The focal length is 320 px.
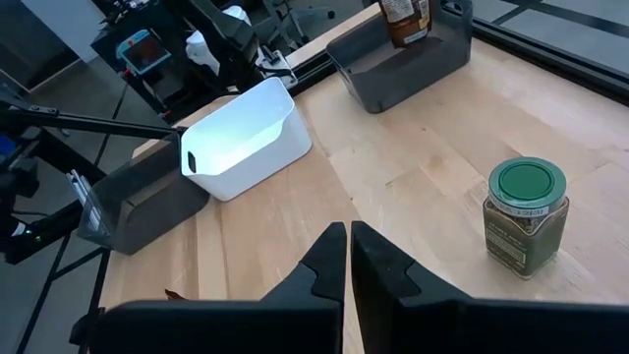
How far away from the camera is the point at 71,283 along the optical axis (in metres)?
2.019

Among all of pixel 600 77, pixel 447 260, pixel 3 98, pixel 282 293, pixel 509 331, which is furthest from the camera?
pixel 3 98

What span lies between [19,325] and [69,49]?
4255 mm

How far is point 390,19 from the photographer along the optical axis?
49.0cm

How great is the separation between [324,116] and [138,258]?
15.28 inches

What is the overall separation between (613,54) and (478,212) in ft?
5.495

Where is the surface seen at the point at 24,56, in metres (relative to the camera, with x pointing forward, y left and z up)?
(4.514, 4.161, 1.753)

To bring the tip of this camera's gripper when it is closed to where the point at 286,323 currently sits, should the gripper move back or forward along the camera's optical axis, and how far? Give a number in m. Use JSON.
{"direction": "back", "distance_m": 0.074}

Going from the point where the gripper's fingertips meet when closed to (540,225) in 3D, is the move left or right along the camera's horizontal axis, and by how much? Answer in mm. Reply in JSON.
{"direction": "right", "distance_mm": 140}

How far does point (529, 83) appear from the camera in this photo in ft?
1.318

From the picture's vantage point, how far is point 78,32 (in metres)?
4.452

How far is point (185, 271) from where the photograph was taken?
1.487ft

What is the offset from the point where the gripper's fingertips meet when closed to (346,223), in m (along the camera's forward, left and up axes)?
(0.278, -0.027, -0.035)

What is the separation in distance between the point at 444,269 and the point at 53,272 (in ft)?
9.032

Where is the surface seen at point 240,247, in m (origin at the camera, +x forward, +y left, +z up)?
(0.438, 0.103, -0.093)

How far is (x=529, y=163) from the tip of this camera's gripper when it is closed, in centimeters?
17.9

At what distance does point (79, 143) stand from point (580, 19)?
14.840ft

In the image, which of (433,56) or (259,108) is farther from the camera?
(259,108)

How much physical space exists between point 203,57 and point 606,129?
2.129 m

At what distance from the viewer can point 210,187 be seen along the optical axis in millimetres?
473

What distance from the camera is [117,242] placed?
0.503 m

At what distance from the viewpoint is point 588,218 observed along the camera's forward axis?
0.280 metres

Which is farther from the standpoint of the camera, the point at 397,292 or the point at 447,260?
the point at 447,260

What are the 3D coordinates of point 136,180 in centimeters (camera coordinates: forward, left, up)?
(59.6, 33.7, -0.2)

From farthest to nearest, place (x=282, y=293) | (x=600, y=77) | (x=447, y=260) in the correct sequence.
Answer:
(x=600, y=77), (x=447, y=260), (x=282, y=293)

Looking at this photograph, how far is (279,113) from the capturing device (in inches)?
22.62

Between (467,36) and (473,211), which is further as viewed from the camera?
(467,36)
